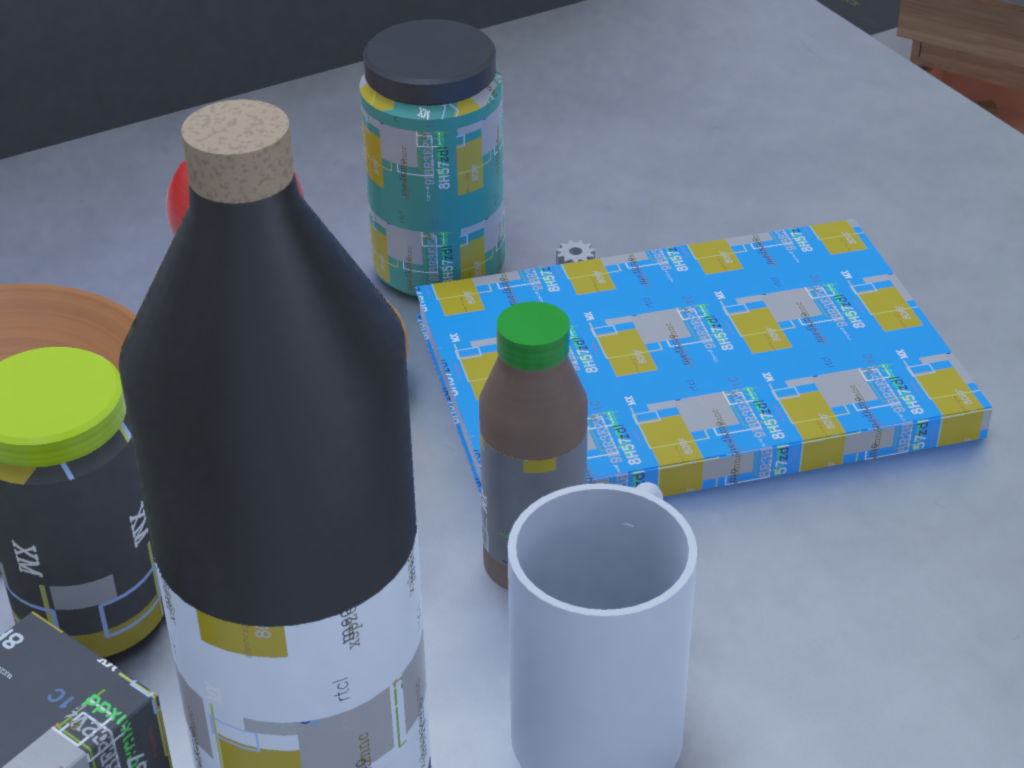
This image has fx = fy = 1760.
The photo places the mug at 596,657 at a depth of 64 centimeters.
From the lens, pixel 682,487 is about 83 centimeters away.
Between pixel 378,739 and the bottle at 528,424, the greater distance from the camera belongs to the bottle at 528,424.
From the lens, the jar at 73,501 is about 69 centimeters away.
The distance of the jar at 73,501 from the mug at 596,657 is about 22 centimeters.
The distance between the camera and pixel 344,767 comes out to 61 centimeters.
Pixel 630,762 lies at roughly 68 centimeters from the camera.
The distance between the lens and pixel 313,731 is 59 centimeters.
